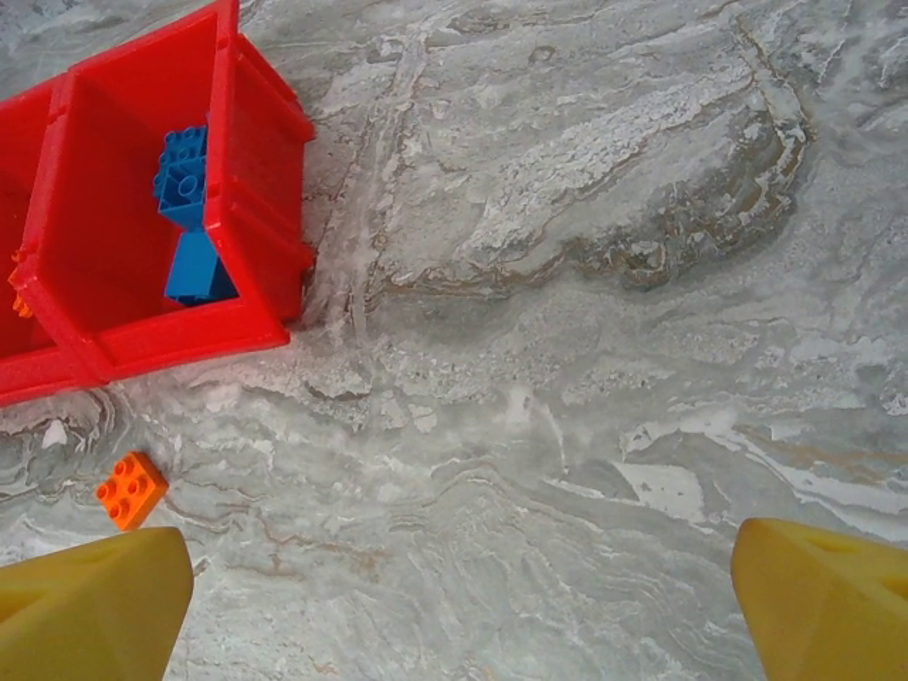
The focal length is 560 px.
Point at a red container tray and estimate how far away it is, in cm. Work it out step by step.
Pixel: (95, 251)
Edge pixels: (154, 32), (157, 367)
Size in pixels = √((157 − 154)² + (367 − 32)²) = 335 px
True size ≈ 18.3 cm
Distance from the camera = focal length × true size / size in pixels = 560 × 18.3 / 335 = 30.6 cm
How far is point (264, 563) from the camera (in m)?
0.271
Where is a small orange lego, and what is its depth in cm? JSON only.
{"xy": [134, 488], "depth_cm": 30.0}
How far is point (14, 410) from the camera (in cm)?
37.0
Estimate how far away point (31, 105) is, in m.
0.330
